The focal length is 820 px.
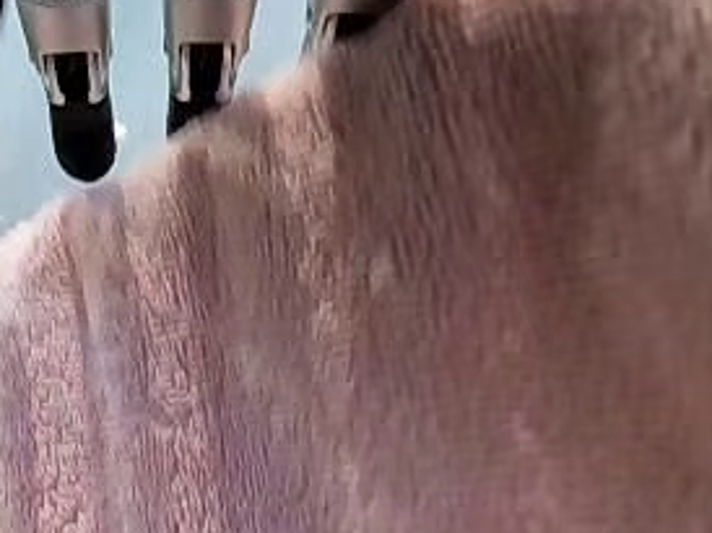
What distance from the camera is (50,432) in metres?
0.166

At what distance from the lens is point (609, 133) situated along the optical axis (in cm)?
15.7

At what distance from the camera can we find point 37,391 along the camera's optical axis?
16.8 centimetres

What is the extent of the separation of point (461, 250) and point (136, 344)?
64mm

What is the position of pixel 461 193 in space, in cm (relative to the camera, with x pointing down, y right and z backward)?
(-1.2, 1.7, -15.4)

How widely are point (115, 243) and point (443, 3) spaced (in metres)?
0.072

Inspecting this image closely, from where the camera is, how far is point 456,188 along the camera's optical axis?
15.4 centimetres

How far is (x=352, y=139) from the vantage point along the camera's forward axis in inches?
6.17

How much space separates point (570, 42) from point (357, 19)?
0.114 ft

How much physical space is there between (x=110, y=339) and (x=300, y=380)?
4.1 cm

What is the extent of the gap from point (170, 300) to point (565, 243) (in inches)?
2.80

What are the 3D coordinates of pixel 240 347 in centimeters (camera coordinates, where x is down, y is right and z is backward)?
(1.5, -2.2, -15.8)

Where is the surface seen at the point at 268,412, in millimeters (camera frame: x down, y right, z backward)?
(27, -16, -156)

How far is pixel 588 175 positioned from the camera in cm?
15.9

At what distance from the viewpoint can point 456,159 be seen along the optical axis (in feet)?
0.507

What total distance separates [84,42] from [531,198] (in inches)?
3.20

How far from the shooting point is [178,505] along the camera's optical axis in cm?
15.7

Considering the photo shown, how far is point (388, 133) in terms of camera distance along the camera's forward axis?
156mm
